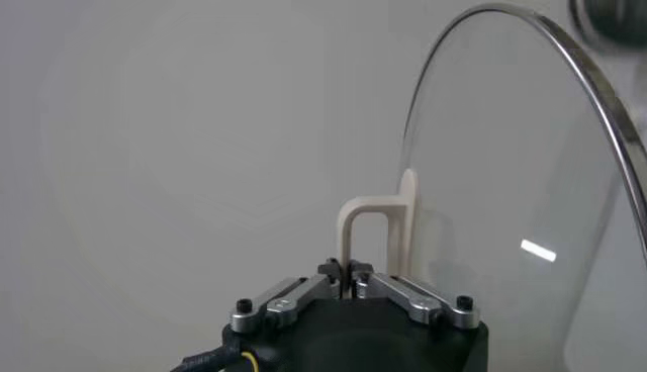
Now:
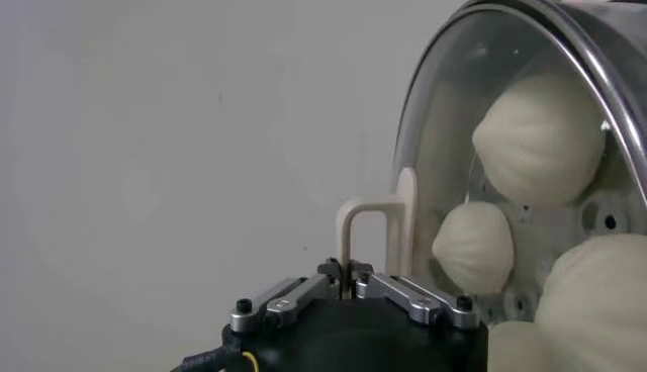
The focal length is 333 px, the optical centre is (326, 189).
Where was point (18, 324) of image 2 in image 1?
[142, 82]
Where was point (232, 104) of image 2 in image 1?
out of view
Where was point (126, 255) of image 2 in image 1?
[241, 16]
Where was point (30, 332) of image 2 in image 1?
[152, 90]
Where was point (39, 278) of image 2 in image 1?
[160, 37]
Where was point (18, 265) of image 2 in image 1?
[143, 21]
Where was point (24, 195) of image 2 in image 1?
out of view
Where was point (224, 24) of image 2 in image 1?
out of view
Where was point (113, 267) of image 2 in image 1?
[227, 29]
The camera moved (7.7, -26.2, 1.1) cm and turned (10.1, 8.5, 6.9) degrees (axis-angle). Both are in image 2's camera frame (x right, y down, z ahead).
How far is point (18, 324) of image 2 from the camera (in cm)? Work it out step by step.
Same point in image 1: (142, 82)
Lens distortion: small
With the camera's turn undone = (142, 82) rotated by (-10.1, -8.5, -6.9) degrees = (71, 163)
Disparity in y = 163 - 324 = -161 px
Pixels from centre = 163 - 189 = -26 px
Depth = (focal length × move down - pixels from centre × move ahead) / disparity = (333 × (-26.2) - (-26) × 1.1) / (-161) = (-8724.6 - (-28.6)) / (-161) = -8696 / (-161) = 54.0 cm
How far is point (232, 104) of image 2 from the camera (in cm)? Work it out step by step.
Same point in image 1: out of view, so can't triangulate
Depth by eye ≈ 49.7 cm
